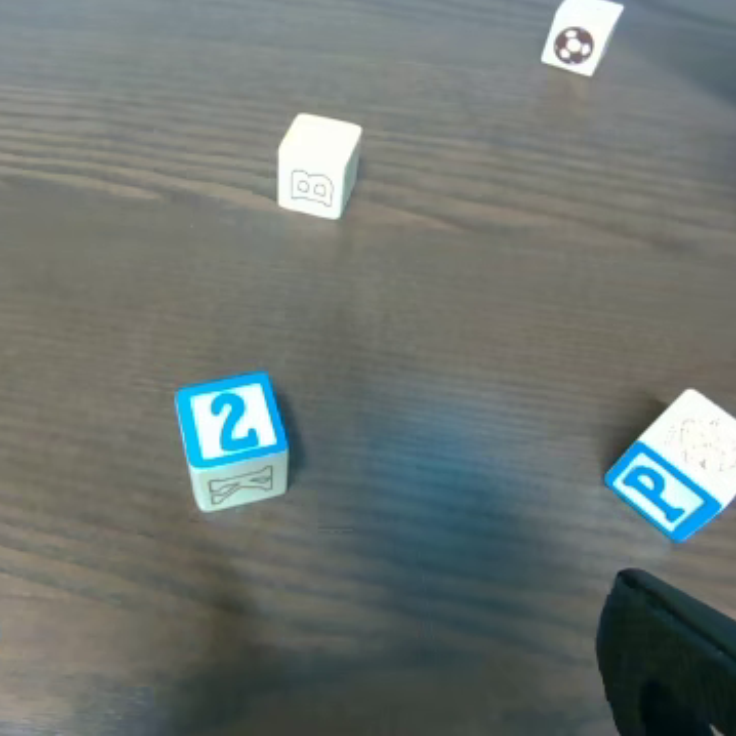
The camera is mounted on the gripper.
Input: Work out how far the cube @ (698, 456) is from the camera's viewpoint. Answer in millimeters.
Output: Somewhere near 200 millimeters.
